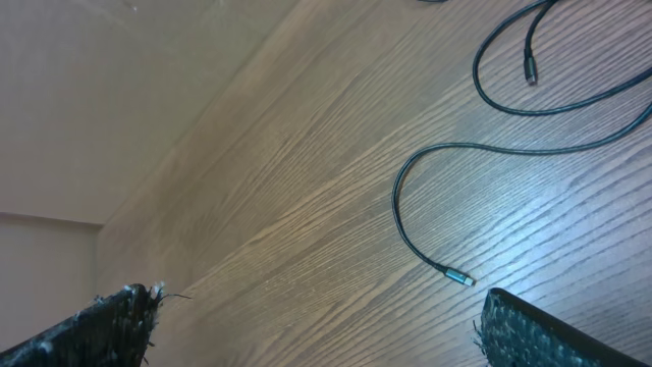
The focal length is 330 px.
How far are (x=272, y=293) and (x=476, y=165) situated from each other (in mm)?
354

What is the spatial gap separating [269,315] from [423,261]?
0.879 feet

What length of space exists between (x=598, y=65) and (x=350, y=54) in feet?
1.039

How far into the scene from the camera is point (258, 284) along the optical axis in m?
0.548

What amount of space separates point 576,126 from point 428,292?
22.4 centimetres

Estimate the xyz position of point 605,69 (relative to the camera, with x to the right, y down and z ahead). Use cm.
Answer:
(26.8, -10.6, 31.1)

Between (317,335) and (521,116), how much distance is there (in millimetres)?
371

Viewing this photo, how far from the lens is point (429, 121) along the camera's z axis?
415 mm

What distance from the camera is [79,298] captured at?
952 mm

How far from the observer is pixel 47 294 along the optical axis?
901 mm

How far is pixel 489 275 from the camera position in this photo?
337mm

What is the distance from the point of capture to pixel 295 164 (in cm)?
55.1

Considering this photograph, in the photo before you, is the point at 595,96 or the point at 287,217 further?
the point at 287,217

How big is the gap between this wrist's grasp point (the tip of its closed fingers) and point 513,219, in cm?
30.7

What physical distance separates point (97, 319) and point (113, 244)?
3.538 ft

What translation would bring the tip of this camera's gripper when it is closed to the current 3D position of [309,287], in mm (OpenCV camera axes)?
(-20, 119, 384)

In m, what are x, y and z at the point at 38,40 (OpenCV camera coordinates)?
(-0.493, -0.245, 0.567)

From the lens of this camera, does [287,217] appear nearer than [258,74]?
Yes

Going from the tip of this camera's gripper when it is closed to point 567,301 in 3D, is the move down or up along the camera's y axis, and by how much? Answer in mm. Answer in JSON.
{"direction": "down", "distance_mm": 72}

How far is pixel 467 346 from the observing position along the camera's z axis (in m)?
0.336

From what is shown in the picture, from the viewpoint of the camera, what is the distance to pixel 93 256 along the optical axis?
103.5cm

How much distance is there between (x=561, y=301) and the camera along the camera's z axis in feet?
0.971

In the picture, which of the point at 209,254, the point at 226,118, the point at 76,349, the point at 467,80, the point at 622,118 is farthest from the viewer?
the point at 226,118

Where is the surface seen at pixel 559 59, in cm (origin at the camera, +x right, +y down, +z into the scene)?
(24.4, -12.6, 33.7)

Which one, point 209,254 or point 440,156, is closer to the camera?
point 440,156

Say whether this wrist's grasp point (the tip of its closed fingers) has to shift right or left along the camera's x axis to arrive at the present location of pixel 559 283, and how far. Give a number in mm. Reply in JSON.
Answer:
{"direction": "right", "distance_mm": 216}

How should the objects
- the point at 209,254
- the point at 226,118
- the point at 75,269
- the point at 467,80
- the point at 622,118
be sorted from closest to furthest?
the point at 622,118
the point at 467,80
the point at 209,254
the point at 226,118
the point at 75,269
